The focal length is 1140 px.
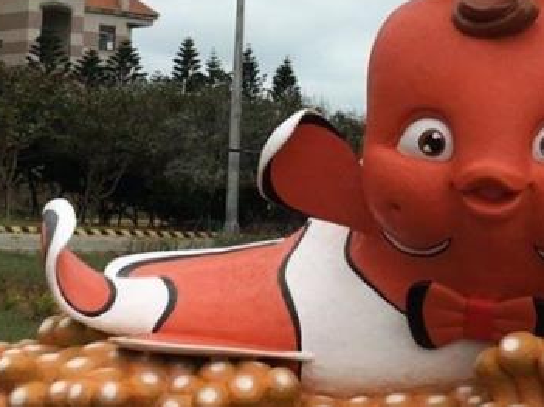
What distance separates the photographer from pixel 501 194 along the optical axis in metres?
5.95

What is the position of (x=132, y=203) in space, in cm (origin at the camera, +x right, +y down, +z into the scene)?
(-450, -1, 3721)

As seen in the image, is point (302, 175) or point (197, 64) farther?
point (197, 64)

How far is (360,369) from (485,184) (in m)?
1.60

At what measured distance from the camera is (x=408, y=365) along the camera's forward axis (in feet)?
22.6

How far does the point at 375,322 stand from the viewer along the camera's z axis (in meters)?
6.89

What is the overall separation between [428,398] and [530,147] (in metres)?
1.75

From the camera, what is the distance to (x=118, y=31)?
181ft

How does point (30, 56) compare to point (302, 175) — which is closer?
point (302, 175)

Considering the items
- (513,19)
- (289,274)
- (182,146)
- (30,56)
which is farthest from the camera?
(30,56)

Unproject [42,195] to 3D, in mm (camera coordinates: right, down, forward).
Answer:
(-8176, -293, 41227)

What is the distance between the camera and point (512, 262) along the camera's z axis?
6.40 metres

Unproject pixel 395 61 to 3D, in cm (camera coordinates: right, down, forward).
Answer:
(71, -82, 648)

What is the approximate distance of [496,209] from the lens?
5985 mm

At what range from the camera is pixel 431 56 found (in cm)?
630

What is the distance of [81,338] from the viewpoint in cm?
769

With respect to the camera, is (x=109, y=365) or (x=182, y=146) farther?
(x=182, y=146)

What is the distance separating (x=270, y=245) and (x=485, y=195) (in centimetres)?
220

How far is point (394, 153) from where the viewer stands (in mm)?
6390

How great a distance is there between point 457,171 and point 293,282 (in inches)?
60.8

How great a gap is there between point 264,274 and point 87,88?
2957 centimetres

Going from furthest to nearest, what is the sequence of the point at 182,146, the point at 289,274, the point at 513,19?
the point at 182,146, the point at 289,274, the point at 513,19

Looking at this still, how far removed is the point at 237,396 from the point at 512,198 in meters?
2.09
